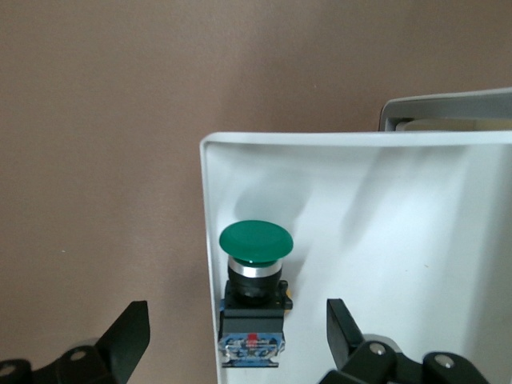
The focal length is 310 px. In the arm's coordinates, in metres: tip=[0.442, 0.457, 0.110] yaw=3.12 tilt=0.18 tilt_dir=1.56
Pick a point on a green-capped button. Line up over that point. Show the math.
Green-capped button: at (254, 291)
Spot straight below the gripper: (237, 305)
Offset right in the picture ≈ 0.009 m
Offset up in the picture ≈ 0.012 m
Picture right, in the arm's axes = (cos(yaw), sin(yaw)) = (cos(3.12), sin(3.12)) = (-1.000, 0.022)
Picture up, in the arm's axes = (-sin(yaw), cos(yaw)) = (-0.022, -1.000)
Move = offset right × picture right + offset up × picture up = 0.009 × (-1.000, 0.022) + 0.012 × (-0.022, -1.000) = (-0.009, -0.012) m
New position = tip + move = (0.442, 0.457) + (-0.009, -0.012) = (0.433, 0.445) m
Distance to move = √((-0.009)² + (-0.012)²) = 0.015 m
Lined up to begin with (within 0.02 m)? 0.015 < 0.02, so yes
